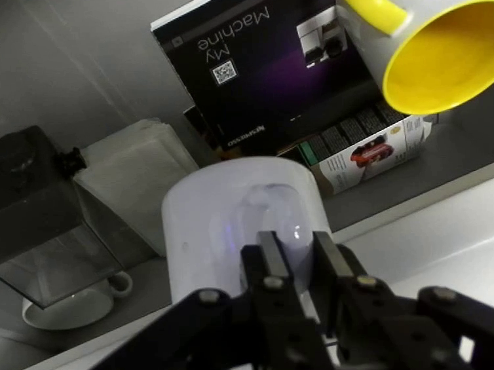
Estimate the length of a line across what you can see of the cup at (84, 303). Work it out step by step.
True size: about 12.0 cm
Endpoints: (24, 320), (132, 290)
Size in pixels = sqrt((132 - 24)^2 + (320 - 290)^2) = 112 px
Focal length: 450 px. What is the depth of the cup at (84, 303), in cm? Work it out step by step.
Distance = focal length * true size / size in pixels = 450 * 12.0 / 112 = 48.2 cm
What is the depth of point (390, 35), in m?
0.257
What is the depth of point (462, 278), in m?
0.291
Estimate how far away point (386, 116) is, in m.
0.417
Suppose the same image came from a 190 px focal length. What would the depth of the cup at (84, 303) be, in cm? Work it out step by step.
Distance = focal length * true size / size in pixels = 190 * 12.0 / 112 = 20.4 cm
